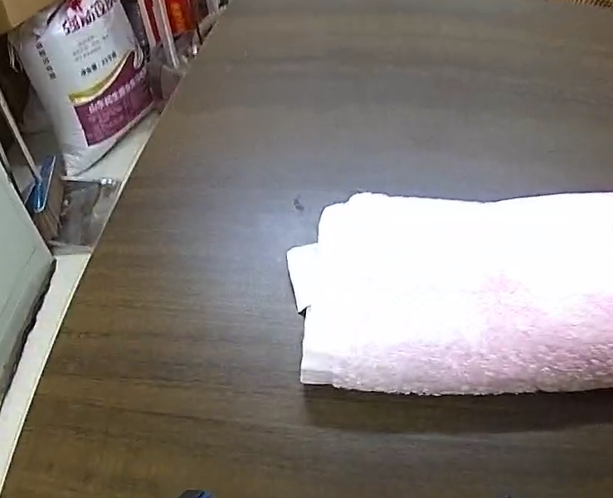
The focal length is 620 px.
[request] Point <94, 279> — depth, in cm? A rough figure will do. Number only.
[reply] 37
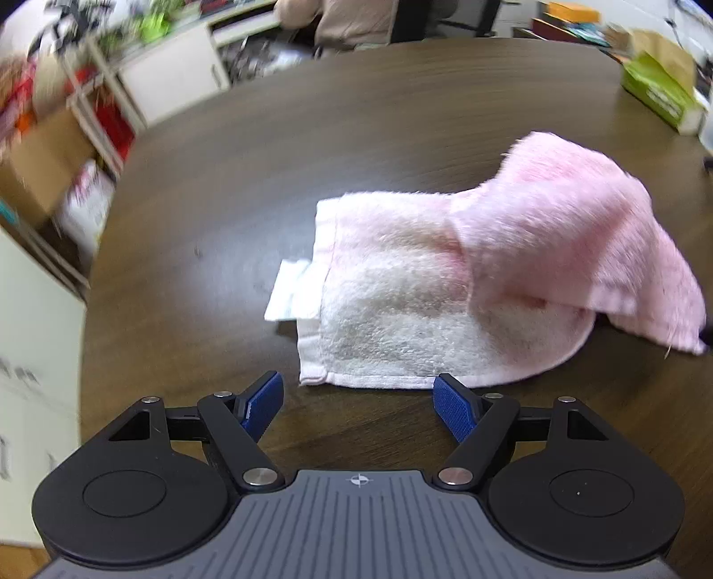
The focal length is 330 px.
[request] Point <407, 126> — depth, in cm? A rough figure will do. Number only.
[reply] 27
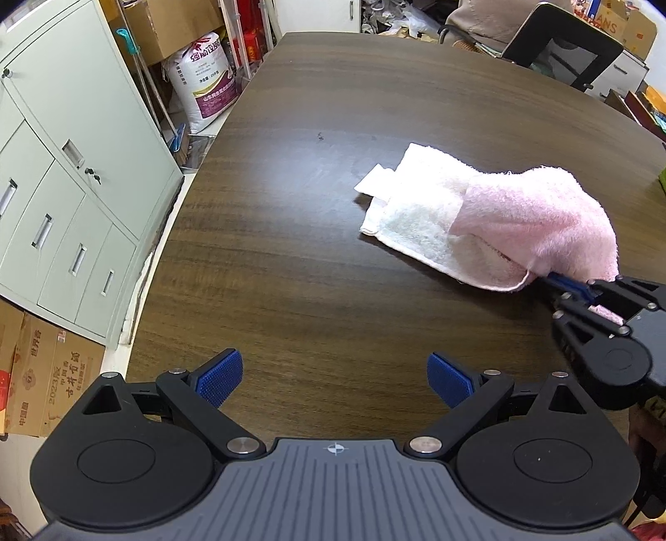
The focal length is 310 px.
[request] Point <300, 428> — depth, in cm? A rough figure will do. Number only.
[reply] 20
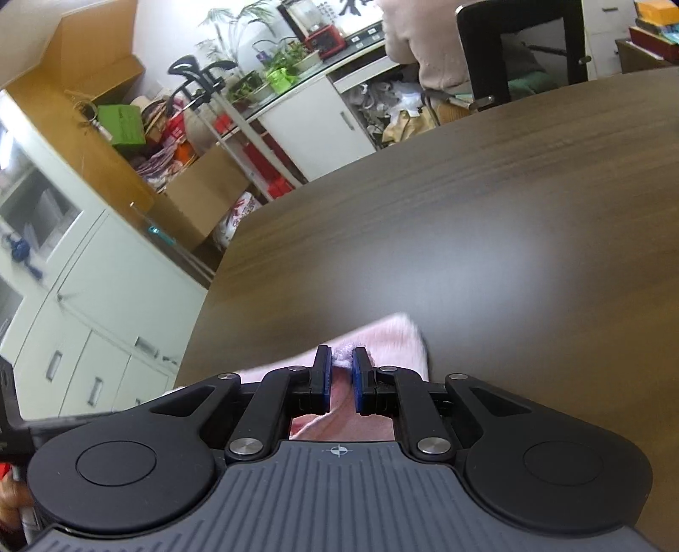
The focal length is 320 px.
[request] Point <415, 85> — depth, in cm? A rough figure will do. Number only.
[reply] 124
